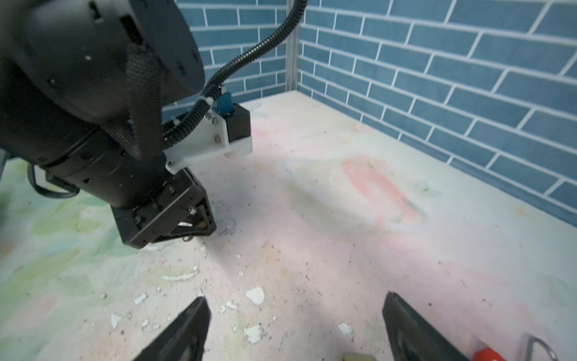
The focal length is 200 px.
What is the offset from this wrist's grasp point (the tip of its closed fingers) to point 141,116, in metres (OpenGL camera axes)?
(-0.079, 0.086, -0.012)

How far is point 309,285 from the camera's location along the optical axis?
0.795 feet

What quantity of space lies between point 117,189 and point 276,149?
324 millimetres

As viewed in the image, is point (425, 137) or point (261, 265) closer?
point (261, 265)

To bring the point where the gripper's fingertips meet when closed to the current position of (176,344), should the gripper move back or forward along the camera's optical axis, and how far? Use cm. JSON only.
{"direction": "back", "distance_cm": 2.6}

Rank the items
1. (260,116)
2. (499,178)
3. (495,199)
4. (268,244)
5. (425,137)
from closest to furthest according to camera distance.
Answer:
1. (268,244)
2. (495,199)
3. (499,178)
4. (425,137)
5. (260,116)

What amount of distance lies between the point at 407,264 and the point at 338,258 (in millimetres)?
91

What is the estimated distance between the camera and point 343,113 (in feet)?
1.976

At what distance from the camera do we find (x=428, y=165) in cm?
43.2

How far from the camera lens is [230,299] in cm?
22.8

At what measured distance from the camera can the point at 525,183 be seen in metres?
0.379

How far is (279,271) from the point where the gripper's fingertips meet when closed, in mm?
166

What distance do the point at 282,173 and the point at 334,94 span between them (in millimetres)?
394

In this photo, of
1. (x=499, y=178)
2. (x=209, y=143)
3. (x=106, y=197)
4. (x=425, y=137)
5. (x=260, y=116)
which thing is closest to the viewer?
(x=106, y=197)

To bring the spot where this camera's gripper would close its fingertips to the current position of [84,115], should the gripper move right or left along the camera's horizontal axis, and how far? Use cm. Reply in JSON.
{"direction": "left", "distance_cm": 10.9}

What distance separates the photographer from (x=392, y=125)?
1.774 feet

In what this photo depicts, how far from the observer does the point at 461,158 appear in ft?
1.462

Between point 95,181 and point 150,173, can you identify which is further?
point 150,173

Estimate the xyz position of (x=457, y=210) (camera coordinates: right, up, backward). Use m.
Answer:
(0.276, -0.034, -0.342)

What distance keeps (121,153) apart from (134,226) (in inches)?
2.07

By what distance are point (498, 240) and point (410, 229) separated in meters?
0.131

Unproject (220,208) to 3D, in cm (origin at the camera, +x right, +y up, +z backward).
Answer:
(-11.5, -3.0, -32.0)

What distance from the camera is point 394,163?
0.432 meters

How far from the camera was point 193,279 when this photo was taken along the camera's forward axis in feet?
0.790

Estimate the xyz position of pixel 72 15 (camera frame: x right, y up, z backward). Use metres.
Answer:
(-0.092, 0.068, -0.085)

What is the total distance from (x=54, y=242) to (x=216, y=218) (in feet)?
0.672

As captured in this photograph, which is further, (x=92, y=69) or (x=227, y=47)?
(x=227, y=47)
